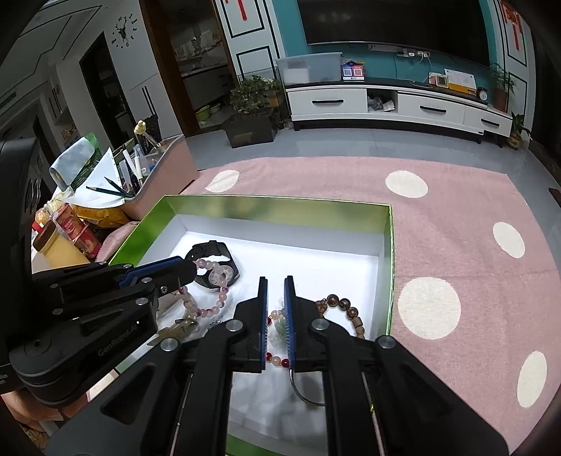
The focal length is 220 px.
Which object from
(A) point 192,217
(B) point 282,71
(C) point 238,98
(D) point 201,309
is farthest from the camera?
(C) point 238,98

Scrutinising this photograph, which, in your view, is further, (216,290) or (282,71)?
(282,71)

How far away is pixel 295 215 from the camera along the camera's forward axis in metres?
0.212

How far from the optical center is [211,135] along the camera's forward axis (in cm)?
212.0

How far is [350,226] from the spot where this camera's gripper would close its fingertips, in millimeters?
104

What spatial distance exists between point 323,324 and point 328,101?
165.1cm

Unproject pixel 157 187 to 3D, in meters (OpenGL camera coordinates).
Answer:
(-0.224, 0.077, -0.357)

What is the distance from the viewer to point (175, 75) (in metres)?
1.864

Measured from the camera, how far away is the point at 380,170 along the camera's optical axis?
324 millimetres

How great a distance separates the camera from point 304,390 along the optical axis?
0.138 metres

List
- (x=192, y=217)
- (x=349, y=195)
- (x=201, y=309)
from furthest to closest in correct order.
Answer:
1. (x=349, y=195)
2. (x=192, y=217)
3. (x=201, y=309)

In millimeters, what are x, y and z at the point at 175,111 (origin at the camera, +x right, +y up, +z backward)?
(-1207, 1376, -2080)

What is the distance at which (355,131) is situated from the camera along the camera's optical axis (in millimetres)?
1472

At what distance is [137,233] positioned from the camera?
0.229 m

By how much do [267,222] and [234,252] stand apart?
2.44 inches

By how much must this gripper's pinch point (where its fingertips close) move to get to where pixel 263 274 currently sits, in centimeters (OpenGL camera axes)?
(-1.6, -1.4, -10.3)

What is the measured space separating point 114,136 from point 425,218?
4.162 m

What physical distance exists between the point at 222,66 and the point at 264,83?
2.202 m

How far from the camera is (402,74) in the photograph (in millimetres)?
1234

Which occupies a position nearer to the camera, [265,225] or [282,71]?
[265,225]

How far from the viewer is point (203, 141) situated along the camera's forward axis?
203.8 cm

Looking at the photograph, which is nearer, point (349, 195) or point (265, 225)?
point (265, 225)

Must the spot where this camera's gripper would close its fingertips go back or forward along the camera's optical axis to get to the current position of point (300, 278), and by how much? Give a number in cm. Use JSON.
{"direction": "forward", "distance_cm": 9.0}

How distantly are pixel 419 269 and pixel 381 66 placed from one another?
1.877 m

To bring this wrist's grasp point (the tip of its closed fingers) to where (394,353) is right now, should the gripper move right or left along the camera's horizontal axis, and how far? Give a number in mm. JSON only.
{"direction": "right", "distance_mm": 39}

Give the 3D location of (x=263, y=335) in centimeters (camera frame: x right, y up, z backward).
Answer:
(-0.5, -4.1, -7.5)

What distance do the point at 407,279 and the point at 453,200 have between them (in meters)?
0.170
